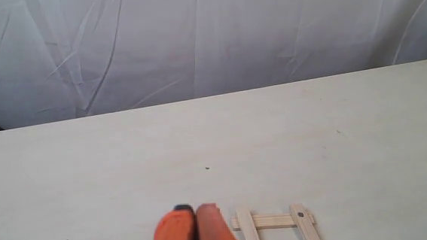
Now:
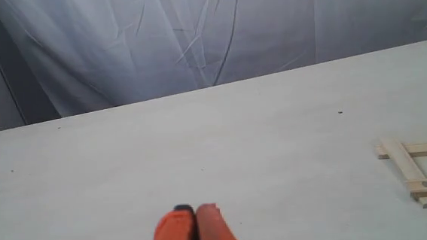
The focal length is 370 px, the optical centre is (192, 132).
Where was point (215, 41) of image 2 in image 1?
[94, 59]
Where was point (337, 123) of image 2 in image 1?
[202, 182]
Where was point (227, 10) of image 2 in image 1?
[107, 30]
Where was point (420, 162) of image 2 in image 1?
[264, 238]
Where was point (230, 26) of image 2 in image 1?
[111, 46]
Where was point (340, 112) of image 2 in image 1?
[207, 168]
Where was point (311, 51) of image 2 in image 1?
[190, 76]
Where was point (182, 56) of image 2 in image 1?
[55, 71]
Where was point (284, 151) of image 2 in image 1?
[151, 218]
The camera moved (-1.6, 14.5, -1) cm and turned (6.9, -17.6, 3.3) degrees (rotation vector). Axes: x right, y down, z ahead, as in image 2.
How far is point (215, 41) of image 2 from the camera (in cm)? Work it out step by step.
Same point in image 1: (94, 59)
Lens distortion: small
With the camera's turn undone = (94, 59) rotated by (-6.9, 17.6, -3.3) degrees = (208, 109)
Disparity in y = 109 - 41 = 68 px
Pixels from centre = 109 - 132 = -23 px
Depth = (focal length * move down - pixels from centre * move ahead) / disparity = (370 * 14.5 - (-23) * (-1)) / 68 = (5365 - 23) / 68 = 5342 / 68 = 78.6 cm
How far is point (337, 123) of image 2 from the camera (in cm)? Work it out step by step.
Same point in image 1: (202, 182)
Lens distortion: small
With the camera's turn undone = (202, 182) rotated by (-6.9, 17.6, -3.3) degrees = (327, 229)
Disparity in y = 229 - 123 = 106 px
Pixels from centre = 229 - 132 = 97 px
Depth = (focal length * move down - pixels from centre * move ahead) / disparity = (370 * 14.5 - 97 * (-1)) / 106 = (5365 - (-97)) / 106 = 5462 / 106 = 51.5 cm
